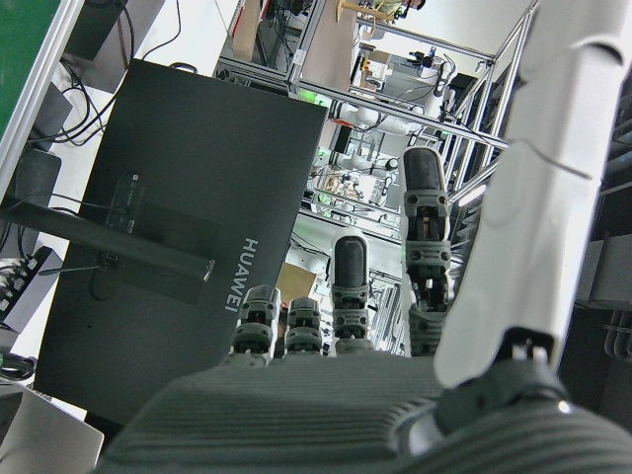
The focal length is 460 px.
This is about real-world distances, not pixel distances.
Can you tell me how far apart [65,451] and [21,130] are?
641 millimetres

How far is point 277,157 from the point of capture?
0.65m

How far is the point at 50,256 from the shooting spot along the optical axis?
0.76 m

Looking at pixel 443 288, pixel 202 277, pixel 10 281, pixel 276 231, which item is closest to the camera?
pixel 443 288

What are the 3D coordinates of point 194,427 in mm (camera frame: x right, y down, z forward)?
(-21, 32, 79)

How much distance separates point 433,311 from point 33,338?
2.853 feet

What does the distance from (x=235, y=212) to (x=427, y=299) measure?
50.7 cm

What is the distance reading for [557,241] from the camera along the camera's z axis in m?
0.07

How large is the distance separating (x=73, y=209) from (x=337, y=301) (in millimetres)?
719

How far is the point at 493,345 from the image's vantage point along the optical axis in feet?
0.25

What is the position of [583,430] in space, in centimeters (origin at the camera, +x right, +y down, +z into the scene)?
(3.6, 2.6, 6.1)

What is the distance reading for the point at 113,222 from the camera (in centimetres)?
67.0

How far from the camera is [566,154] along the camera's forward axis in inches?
2.91

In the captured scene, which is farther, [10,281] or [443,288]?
[10,281]

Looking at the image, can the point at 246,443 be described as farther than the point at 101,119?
No

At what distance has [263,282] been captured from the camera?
2.112ft

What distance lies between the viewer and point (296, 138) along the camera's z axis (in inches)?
25.69
